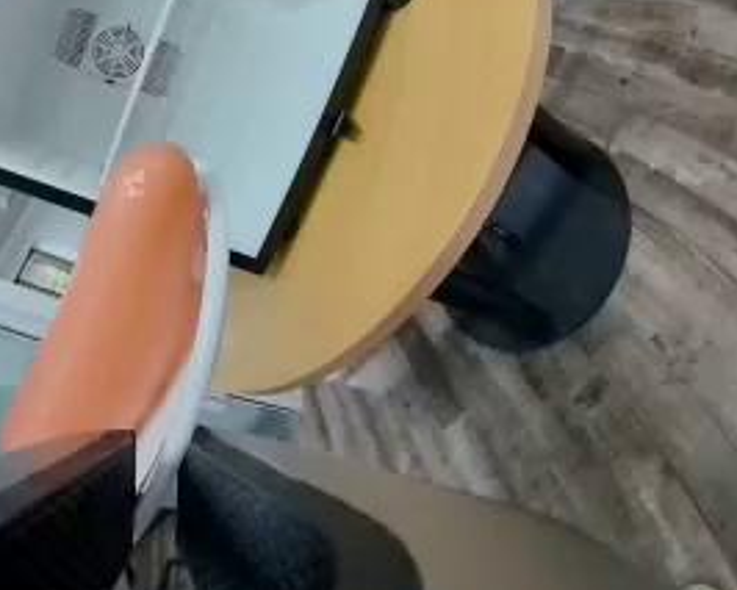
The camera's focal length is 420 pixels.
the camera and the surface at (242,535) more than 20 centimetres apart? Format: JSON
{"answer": false}

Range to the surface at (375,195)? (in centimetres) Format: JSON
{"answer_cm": 44.8}

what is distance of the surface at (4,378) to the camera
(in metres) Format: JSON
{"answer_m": 1.088}

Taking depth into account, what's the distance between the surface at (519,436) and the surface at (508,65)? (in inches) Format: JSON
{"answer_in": 34.1}

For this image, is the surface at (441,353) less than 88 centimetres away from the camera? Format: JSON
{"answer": false}

